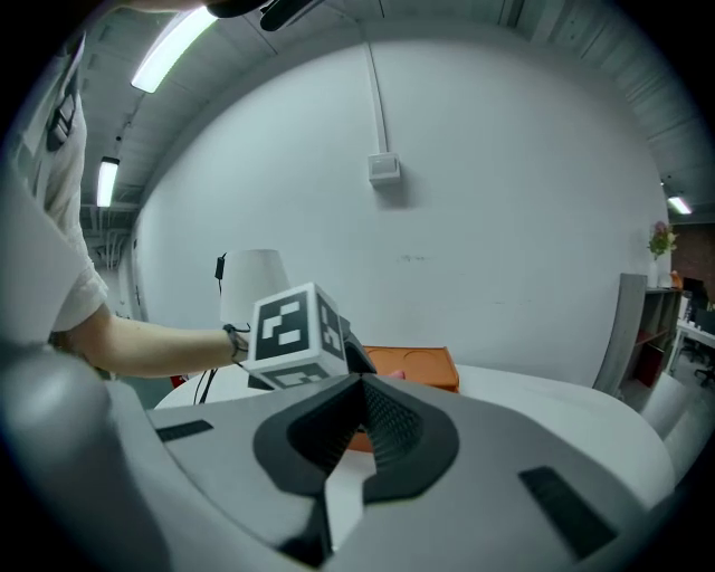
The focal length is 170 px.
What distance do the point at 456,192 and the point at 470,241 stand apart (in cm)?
14.6

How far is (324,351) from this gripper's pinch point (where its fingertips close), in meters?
0.021

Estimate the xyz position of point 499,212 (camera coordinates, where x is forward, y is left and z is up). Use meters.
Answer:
(0.376, -0.401, 0.221)

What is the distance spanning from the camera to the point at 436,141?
384mm

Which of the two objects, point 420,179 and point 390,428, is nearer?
point 390,428

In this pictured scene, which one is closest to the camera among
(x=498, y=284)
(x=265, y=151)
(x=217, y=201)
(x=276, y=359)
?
(x=276, y=359)

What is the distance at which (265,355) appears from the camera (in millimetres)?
110

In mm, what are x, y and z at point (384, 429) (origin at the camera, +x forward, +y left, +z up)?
(73, -13, -73)

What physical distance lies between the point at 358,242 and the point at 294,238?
0.764 feet

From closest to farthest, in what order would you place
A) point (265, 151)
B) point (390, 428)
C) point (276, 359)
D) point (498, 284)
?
point (390, 428), point (276, 359), point (498, 284), point (265, 151)

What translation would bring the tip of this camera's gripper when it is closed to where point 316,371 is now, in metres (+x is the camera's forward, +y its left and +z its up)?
(0.004, 0.023, -0.004)

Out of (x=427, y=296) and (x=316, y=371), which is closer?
(x=316, y=371)

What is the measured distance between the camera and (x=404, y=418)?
0.203 ft

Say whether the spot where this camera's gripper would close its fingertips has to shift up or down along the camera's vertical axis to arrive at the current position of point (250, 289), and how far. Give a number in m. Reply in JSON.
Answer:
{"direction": "up", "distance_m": 0.054}

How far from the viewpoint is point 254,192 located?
57.7 cm

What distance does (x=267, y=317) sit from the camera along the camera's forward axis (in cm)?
13.0

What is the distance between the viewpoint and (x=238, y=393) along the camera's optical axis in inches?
14.58

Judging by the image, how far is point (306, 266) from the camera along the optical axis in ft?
1.827

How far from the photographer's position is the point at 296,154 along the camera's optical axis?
0.505 m

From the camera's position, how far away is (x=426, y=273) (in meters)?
0.462

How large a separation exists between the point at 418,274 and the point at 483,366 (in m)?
0.379

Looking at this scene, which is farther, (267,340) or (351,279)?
(351,279)

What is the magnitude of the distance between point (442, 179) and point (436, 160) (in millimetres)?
65

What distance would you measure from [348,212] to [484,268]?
17.12 inches

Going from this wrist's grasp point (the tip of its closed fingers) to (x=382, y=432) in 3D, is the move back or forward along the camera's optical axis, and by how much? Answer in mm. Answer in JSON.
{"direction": "back", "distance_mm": 33}

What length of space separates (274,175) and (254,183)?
0.379 ft

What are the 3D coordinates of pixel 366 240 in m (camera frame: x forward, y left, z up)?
(0.490, -0.022, 0.147)
